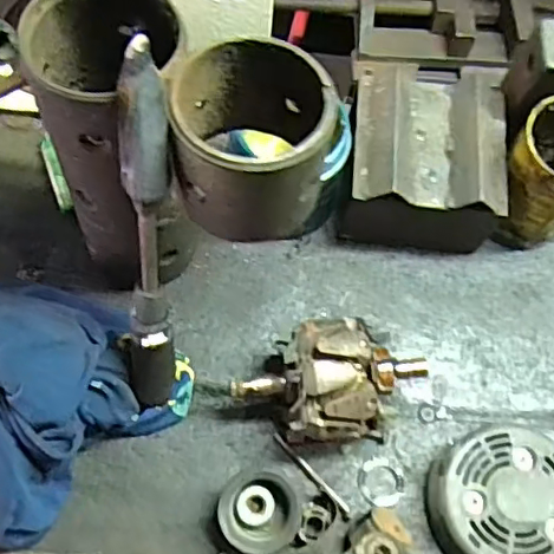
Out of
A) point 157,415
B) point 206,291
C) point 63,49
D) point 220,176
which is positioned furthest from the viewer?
point 206,291

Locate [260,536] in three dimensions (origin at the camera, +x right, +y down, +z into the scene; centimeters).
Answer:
(-1.2, 18.3, 47.7)

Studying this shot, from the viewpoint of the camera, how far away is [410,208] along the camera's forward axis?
523 millimetres

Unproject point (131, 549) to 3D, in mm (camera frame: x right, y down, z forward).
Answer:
(-104, 196, 485)

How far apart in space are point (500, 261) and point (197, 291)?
0.259m

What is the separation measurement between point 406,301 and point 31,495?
32.0 centimetres

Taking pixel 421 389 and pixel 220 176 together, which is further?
pixel 421 389

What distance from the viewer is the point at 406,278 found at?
0.574 meters

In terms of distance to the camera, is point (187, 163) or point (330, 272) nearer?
point (187, 163)

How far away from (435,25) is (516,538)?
618mm

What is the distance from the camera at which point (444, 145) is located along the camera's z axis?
1.774ft

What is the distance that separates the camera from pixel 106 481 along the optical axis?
1.634 ft

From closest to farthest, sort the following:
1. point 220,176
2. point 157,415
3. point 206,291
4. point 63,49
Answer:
1. point 220,176
2. point 63,49
3. point 157,415
4. point 206,291

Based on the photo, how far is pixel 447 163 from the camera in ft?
1.757

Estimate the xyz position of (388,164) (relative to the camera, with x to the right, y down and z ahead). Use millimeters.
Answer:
(84, -85, 517)

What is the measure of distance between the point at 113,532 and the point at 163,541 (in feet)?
0.120

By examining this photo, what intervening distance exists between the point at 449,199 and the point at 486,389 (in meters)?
0.153

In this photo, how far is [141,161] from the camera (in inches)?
14.10

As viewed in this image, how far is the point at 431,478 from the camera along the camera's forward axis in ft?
1.629

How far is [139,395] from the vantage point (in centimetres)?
49.1

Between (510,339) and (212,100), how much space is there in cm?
31.4

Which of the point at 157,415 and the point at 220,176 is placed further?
the point at 157,415

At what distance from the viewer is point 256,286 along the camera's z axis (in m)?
0.564
